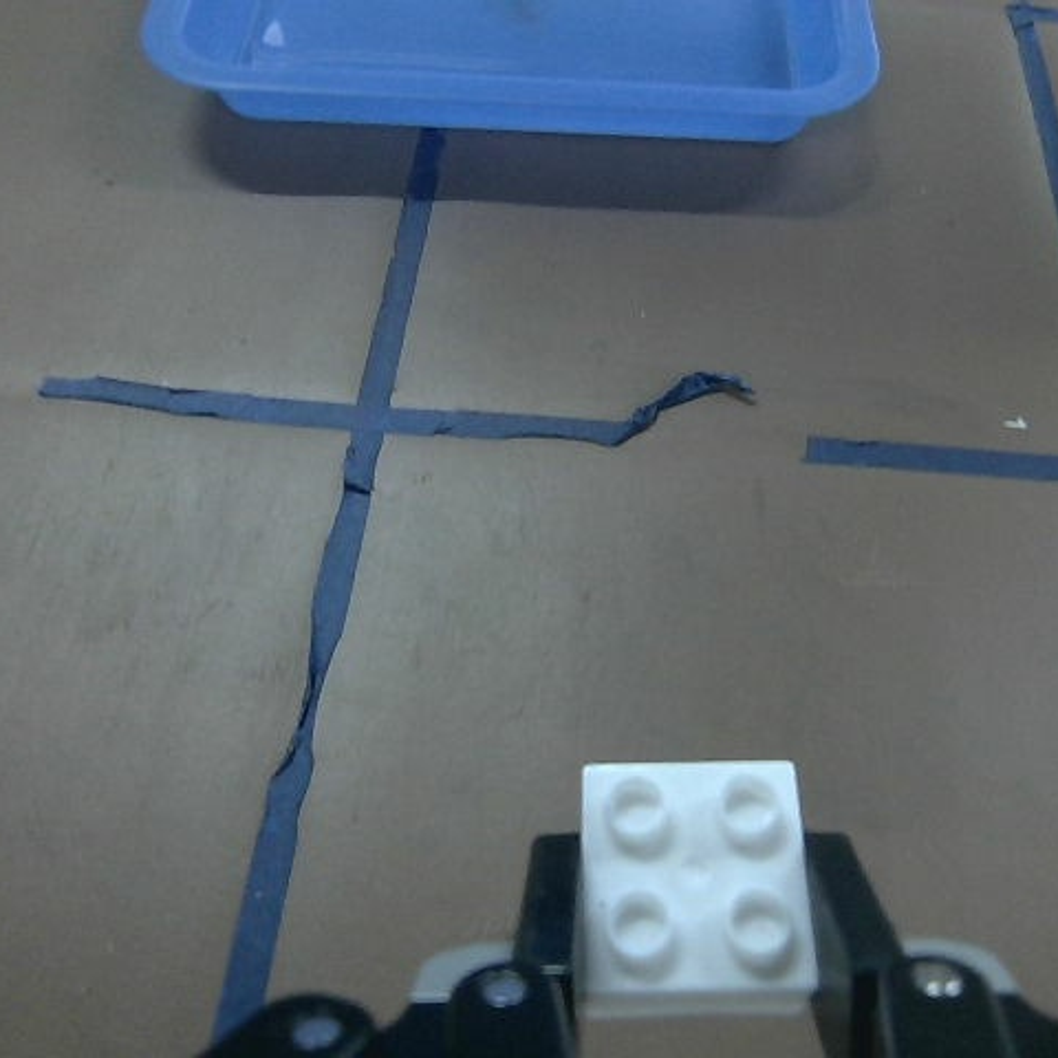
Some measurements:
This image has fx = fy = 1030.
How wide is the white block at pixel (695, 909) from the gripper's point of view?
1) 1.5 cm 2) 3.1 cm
2
